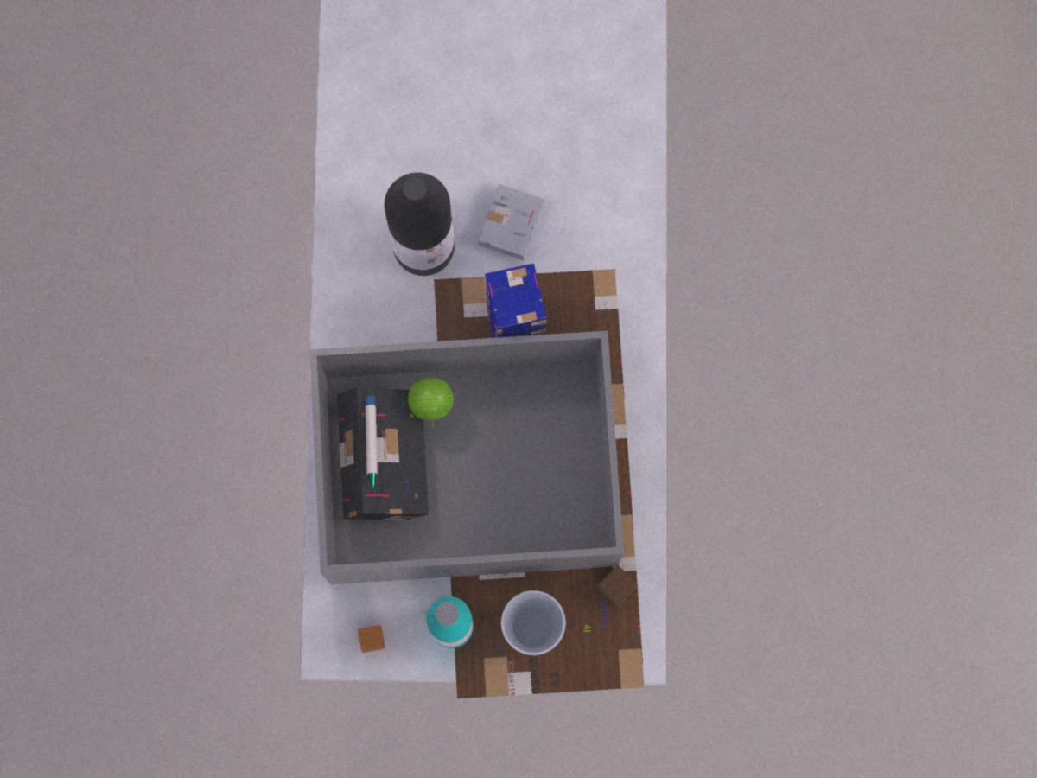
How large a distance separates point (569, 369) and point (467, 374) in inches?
5.67

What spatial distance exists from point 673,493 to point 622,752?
0.462 meters

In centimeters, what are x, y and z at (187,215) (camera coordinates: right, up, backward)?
(-59.9, 31.3, -409.4)

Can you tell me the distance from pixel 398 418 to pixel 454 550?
0.201 meters

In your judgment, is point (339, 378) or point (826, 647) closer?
point (339, 378)

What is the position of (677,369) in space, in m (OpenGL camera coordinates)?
(0.285, 0.035, -4.047)

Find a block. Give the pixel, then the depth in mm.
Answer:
(617,585), 3109 mm

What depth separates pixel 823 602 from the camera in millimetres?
3976

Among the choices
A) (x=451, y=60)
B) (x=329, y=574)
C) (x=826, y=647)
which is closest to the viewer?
(x=329, y=574)

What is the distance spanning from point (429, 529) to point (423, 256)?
38.1cm

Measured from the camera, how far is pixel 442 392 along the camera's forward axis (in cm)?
309.0

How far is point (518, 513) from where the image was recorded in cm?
316.2

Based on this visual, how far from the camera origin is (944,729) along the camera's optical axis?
3938 mm

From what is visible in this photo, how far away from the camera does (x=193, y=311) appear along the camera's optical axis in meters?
4.063

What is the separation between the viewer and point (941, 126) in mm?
4128

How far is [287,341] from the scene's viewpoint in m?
4.054

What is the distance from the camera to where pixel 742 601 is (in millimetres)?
3976

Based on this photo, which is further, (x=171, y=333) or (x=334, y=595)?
(x=171, y=333)
